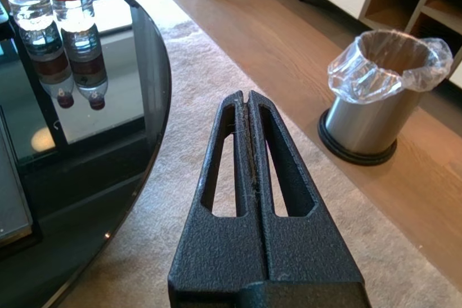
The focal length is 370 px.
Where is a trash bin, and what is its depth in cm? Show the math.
Location: (417, 59)
Edge pixels: (332, 152), (411, 36)
Span in pixels = sqrt((411 - 332)**2 + (152 - 36)**2) = 140 px
Actual span ~ 36.2 cm
Distance = focal length * actual span / span in pixels = 370 * 36.2 / 140 = 95.7 cm
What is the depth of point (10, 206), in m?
0.360
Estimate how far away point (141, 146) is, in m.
0.446
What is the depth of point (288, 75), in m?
1.270
